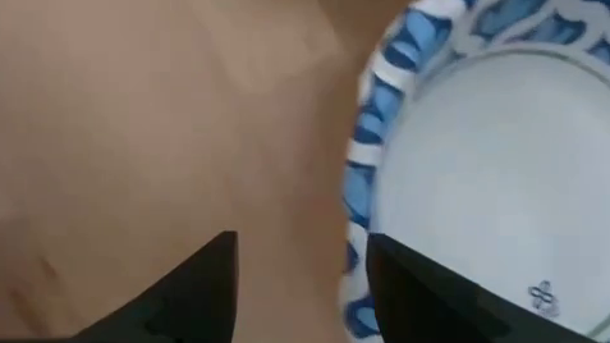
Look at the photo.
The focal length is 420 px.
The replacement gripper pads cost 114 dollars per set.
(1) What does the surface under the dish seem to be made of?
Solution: It seems to be made of wood.
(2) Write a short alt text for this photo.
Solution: A gripper's two dark fingers reach toward a blue and white patterned dish on a brown surface.
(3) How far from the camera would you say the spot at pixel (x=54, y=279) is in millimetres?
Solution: 146
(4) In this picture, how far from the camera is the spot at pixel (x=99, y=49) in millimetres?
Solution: 154
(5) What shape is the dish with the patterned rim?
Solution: Round, with a raised rim
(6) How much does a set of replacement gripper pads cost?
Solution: A set of replacement gripper pads costs 114 dollars.
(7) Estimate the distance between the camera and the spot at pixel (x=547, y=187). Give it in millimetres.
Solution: 178
